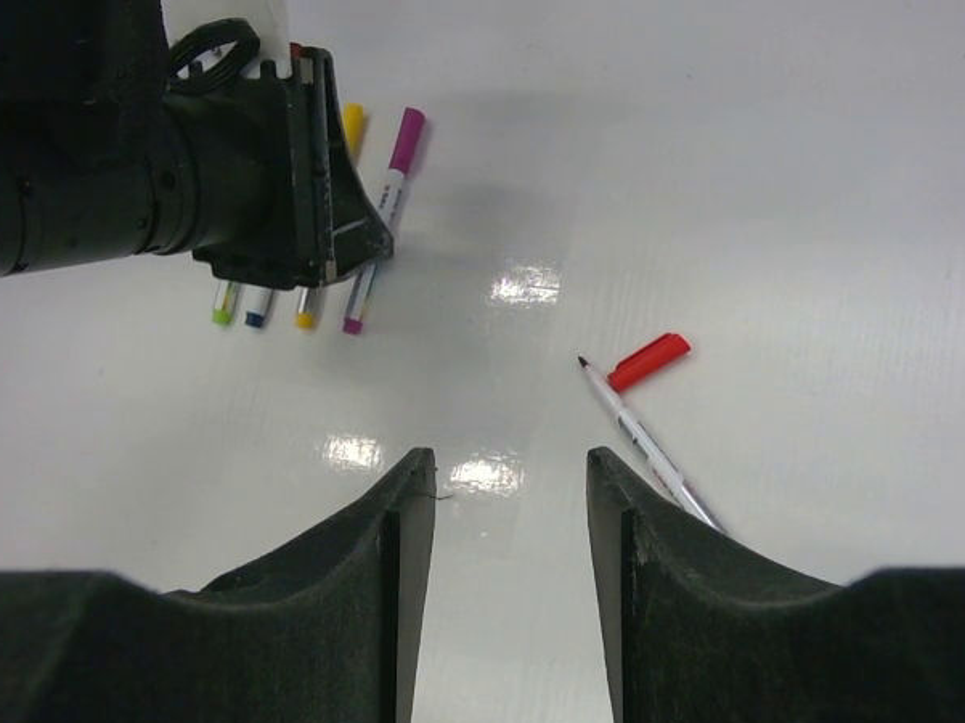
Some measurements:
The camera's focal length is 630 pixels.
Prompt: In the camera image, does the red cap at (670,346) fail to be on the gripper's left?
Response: yes

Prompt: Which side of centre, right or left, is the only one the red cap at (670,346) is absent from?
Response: left

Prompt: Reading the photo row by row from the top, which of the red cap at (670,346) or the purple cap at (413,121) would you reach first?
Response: the purple cap

